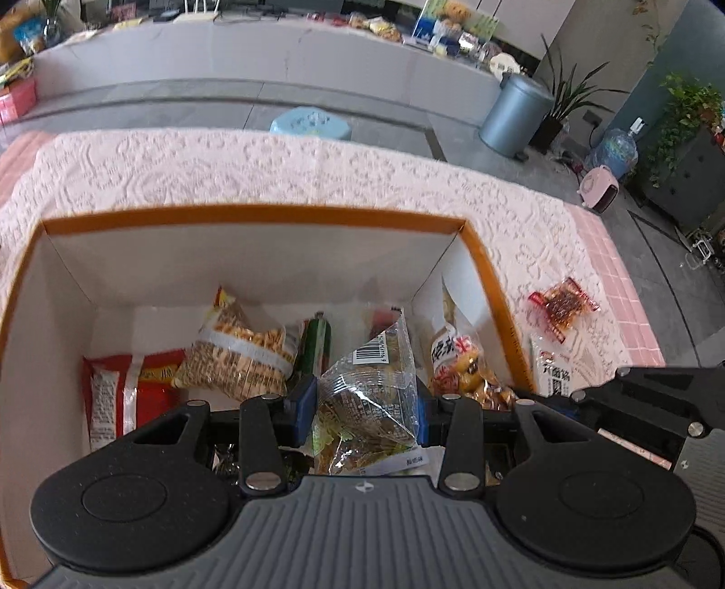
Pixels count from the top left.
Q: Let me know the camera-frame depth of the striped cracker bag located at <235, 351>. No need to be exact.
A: 19 cm
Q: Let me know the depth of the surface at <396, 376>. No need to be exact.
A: 14 cm
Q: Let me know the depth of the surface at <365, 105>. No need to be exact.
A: 133 cm
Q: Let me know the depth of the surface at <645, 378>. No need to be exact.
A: 11 cm
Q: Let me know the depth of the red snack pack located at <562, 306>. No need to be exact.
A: 36 cm
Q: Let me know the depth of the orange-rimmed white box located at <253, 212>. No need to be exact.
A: 18 cm
